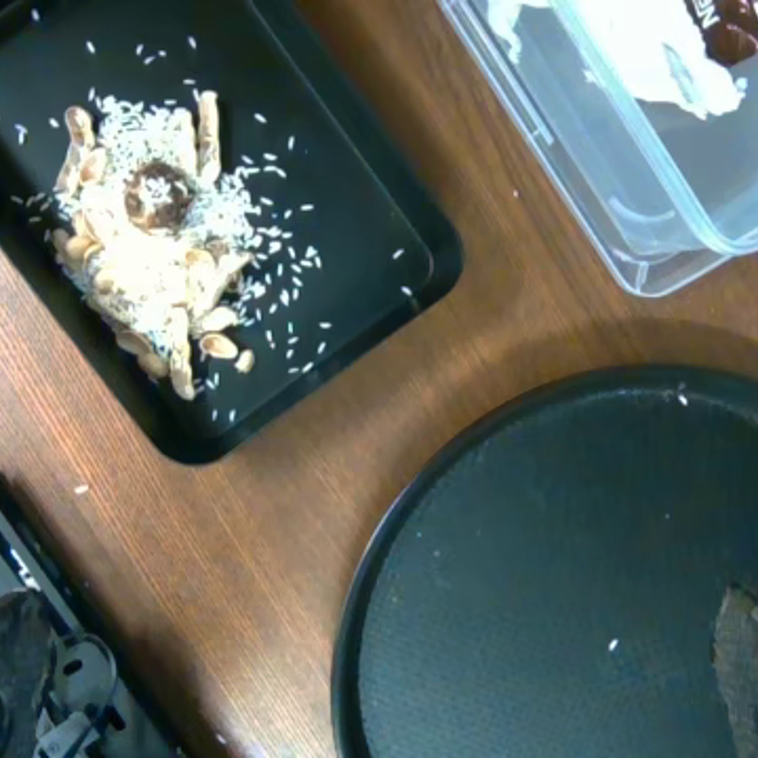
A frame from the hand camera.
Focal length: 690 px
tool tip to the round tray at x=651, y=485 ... 347 millimetres
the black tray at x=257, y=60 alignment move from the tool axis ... 73 millimetres left, 66 millimetres up
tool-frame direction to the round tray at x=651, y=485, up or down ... down
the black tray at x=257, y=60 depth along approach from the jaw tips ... 341 millimetres
